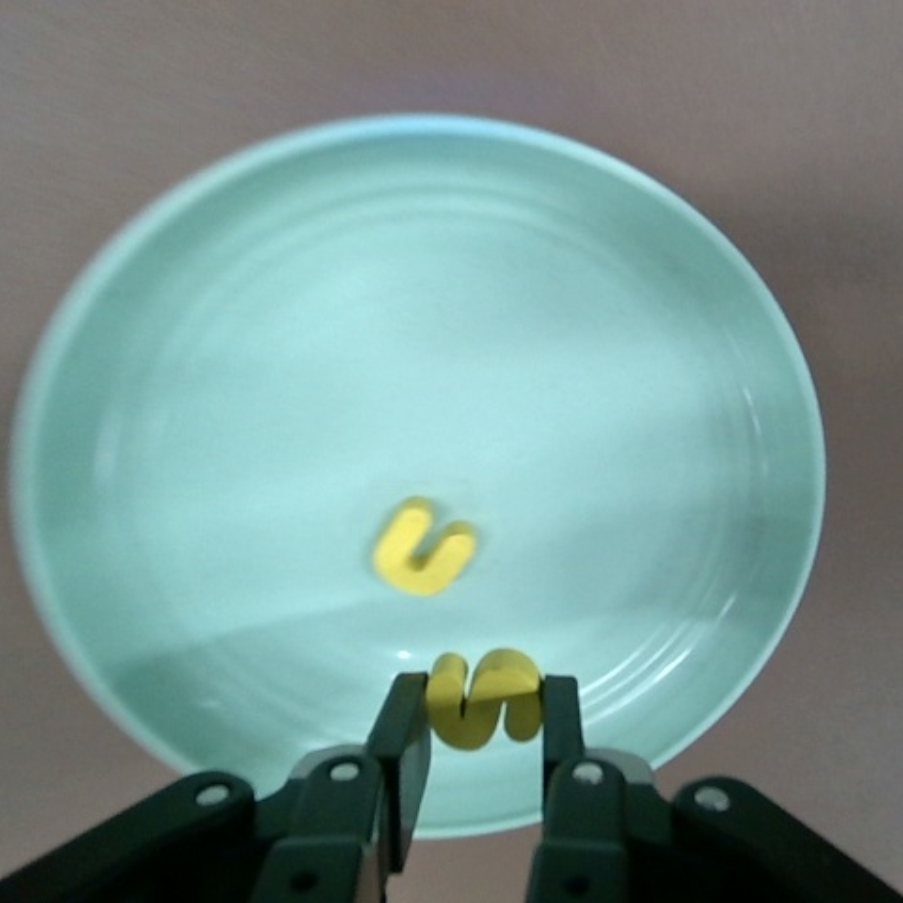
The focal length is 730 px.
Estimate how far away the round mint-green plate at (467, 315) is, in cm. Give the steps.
Physical span ≈ 19.1 cm
Edge pixels: (13, 477), (816, 419)
Span in the image = √((816 - 13)² + (477 - 419)²) = 805 px
Distance = focal length · physical span / span in the image = 730 · 19.1 / 805 = 17.3 cm
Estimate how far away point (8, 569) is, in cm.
19.9
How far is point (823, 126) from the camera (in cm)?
18.1
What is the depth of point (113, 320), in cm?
16.2
